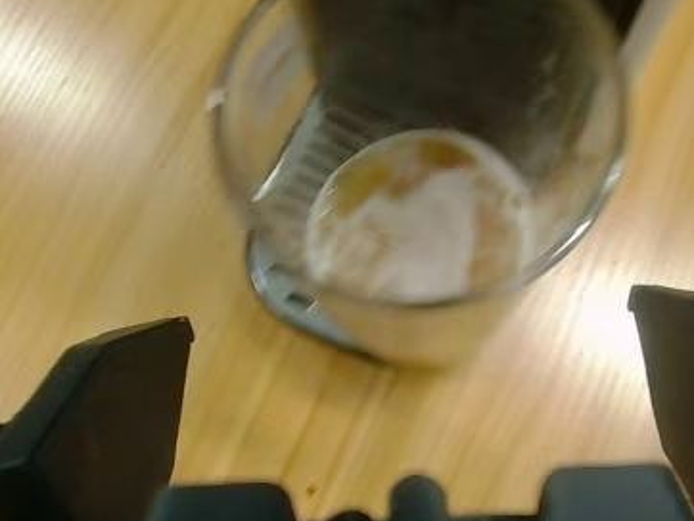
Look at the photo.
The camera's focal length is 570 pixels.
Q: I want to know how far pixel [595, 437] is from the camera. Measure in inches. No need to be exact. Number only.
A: 7
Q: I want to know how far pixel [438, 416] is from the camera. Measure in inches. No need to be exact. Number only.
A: 8
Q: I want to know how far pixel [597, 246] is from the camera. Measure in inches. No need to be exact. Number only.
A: 8
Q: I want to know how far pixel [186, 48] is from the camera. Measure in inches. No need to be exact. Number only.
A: 10
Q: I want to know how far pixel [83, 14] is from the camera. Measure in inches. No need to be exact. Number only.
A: 10
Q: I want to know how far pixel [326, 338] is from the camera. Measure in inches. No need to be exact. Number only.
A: 7
